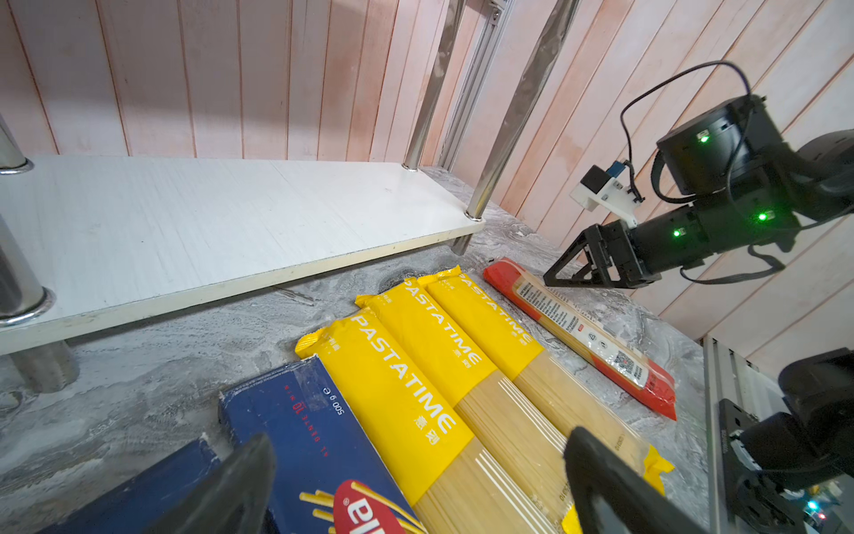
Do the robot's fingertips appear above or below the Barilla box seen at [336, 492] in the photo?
above

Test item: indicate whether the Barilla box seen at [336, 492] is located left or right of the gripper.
left

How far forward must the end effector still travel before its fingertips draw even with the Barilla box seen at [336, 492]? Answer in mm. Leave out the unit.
37

